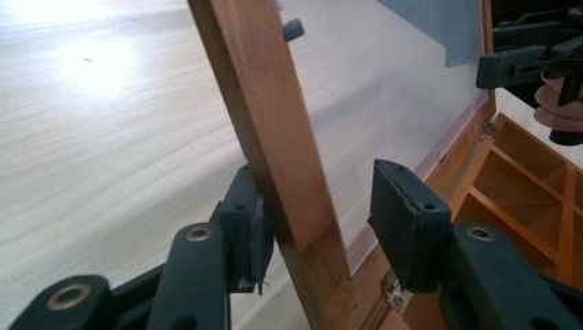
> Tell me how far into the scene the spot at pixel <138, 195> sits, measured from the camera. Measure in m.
0.159 m.
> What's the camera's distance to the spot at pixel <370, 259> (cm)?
9.9 cm.
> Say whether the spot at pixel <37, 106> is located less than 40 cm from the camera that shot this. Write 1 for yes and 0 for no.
1
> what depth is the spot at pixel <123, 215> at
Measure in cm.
15.0 cm.
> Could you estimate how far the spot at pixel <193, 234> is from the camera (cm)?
6.9 cm.
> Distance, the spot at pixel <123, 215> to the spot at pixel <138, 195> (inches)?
0.5 in.
